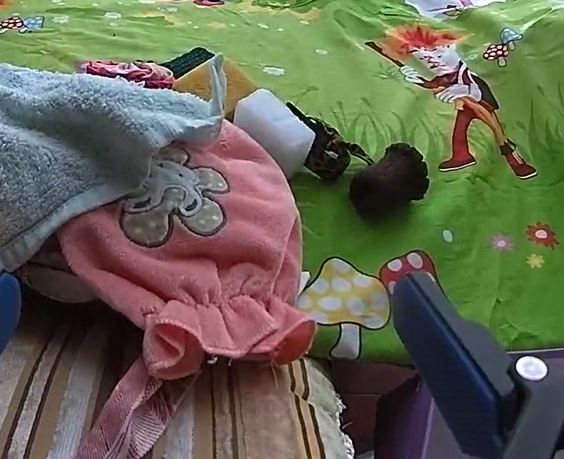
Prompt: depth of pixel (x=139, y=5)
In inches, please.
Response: About 18.6in

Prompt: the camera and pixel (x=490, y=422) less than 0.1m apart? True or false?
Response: True

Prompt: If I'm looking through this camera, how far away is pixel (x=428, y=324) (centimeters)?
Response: About 10.1cm

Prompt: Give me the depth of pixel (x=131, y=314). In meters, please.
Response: About 0.175m

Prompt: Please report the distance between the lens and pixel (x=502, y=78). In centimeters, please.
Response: About 46.4cm

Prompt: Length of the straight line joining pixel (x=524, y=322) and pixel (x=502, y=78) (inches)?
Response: About 11.9in

